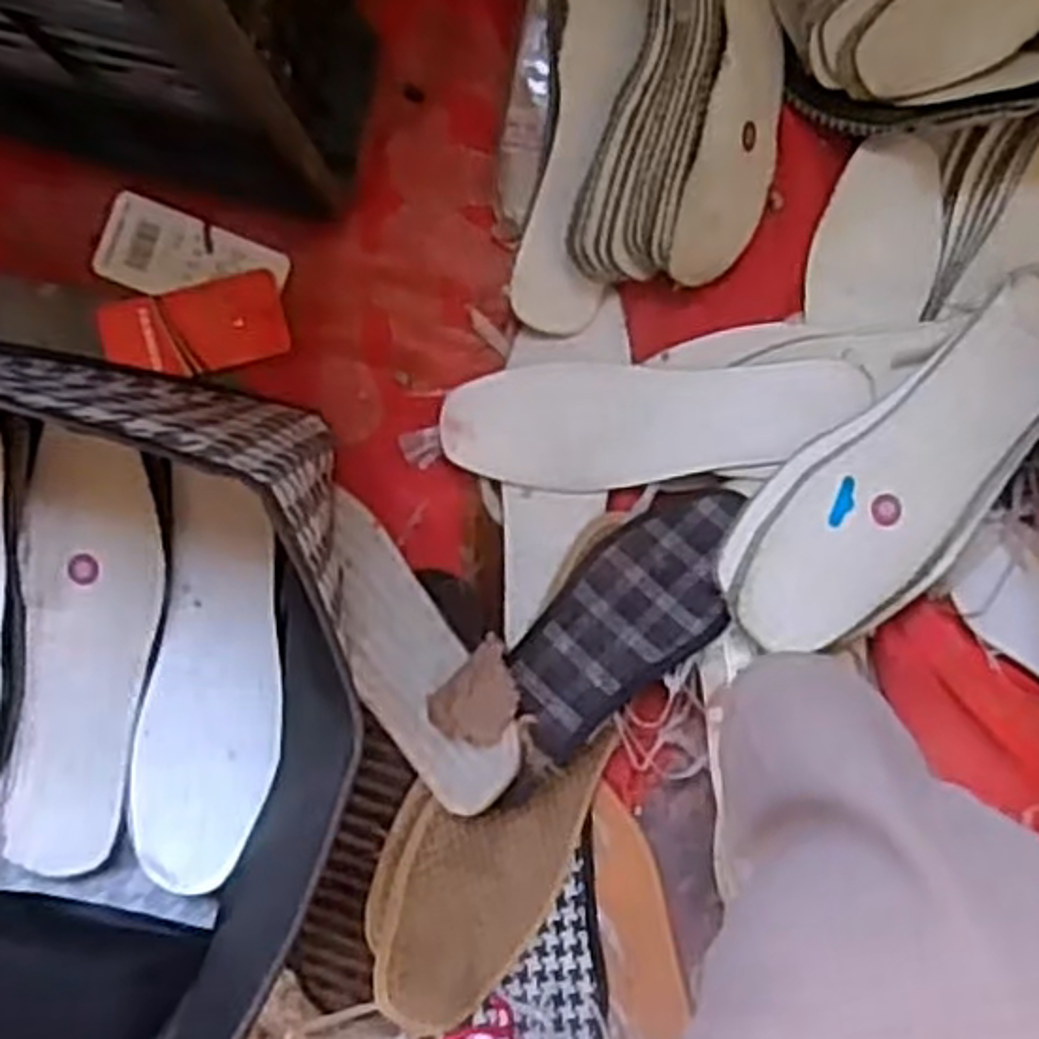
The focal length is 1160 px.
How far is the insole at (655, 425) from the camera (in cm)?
60.4
